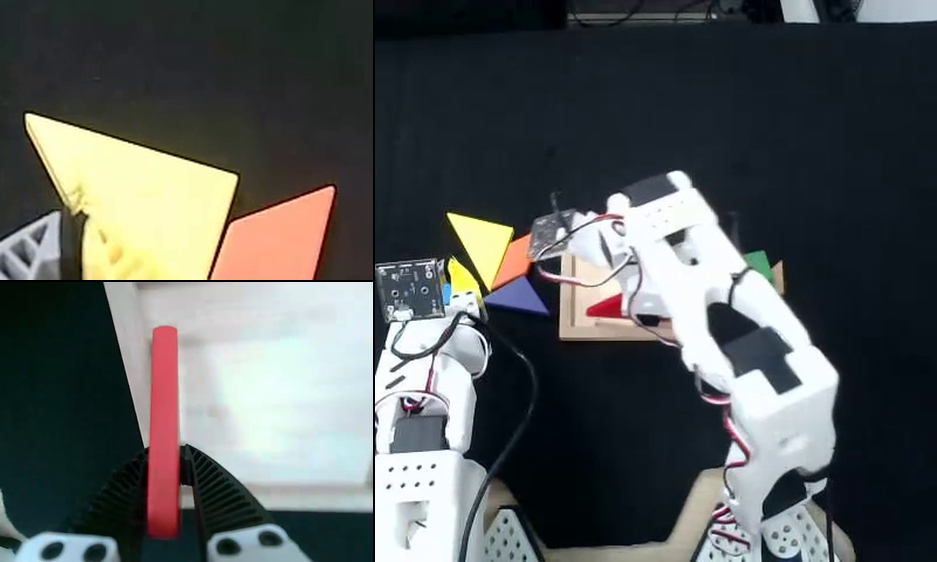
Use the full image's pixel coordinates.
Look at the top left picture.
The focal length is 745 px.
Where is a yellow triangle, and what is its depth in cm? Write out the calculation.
Pixel: (145, 187)
Edges: (50, 176), (222, 228)
Size in the image = √((222 − 50)² + (228 − 176)²) = 180 px
Physical size ≈ 5.2 cm
Depth = focal length × physical size / size in the image = 745 × 5.2 / 180 = 21.5 cm
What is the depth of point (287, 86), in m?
0.252
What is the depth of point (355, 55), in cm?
26.3
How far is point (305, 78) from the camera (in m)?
0.255
